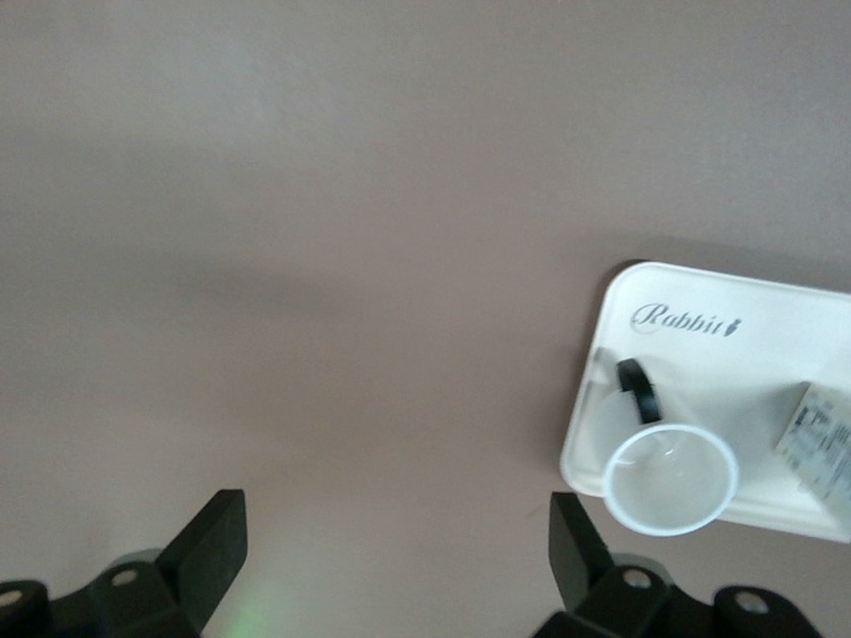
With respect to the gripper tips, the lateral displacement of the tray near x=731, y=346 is 264 millimetres right.
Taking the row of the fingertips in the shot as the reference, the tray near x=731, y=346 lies above it.
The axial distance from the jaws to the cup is 280 millimetres.
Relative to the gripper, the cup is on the right.
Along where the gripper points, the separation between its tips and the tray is 270 millimetres.
